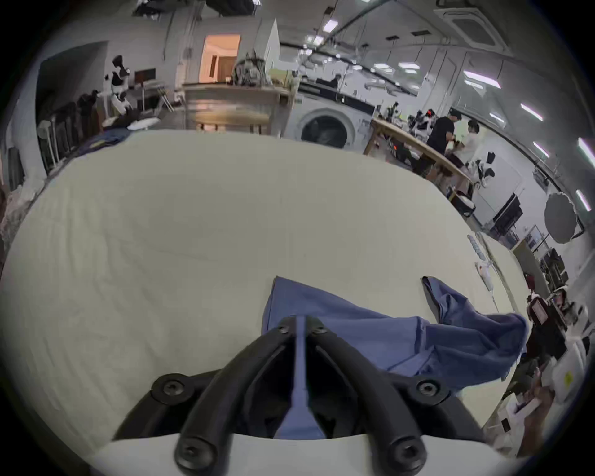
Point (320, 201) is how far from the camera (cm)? 40.6cm
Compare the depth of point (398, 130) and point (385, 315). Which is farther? Point (398, 130)
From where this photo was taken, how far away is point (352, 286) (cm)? 27.3cm
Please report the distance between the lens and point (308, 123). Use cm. 107.9cm
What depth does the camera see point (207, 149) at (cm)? 46.3cm
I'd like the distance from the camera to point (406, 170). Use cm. 87.6cm
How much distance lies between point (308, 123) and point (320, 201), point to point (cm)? 99.2cm
